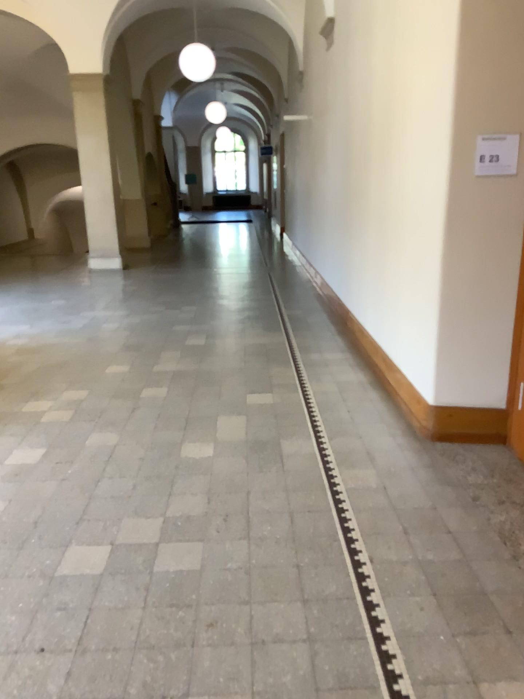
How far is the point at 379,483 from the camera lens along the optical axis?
9.86 ft

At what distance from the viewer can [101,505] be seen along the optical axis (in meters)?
2.84

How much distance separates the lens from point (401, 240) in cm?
398

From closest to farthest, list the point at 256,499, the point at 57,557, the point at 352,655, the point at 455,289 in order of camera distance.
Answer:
the point at 352,655
the point at 57,557
the point at 256,499
the point at 455,289

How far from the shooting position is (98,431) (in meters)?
3.68

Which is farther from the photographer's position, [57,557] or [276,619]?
[57,557]

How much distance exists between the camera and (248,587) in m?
2.26

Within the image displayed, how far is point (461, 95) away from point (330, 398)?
2121mm

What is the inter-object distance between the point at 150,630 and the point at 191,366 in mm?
2985

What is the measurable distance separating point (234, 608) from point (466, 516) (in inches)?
47.6

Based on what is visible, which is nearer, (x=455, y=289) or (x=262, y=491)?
(x=262, y=491)

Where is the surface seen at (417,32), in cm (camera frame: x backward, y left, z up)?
(-359, -98, 192)

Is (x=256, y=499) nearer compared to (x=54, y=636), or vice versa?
(x=54, y=636)

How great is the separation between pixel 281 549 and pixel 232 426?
134 centimetres

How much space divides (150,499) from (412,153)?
2660 mm

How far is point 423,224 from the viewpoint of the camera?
11.3ft

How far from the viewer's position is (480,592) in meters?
2.20

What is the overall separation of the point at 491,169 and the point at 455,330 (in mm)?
898

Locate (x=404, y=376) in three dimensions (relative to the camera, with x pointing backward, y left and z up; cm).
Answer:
(-402, -100, -24)

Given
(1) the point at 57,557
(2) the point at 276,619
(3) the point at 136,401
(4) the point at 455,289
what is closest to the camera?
(2) the point at 276,619

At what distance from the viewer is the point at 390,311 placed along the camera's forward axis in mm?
4312

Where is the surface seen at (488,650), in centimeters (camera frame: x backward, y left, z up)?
(-193, -76, -103)

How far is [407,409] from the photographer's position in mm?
3809
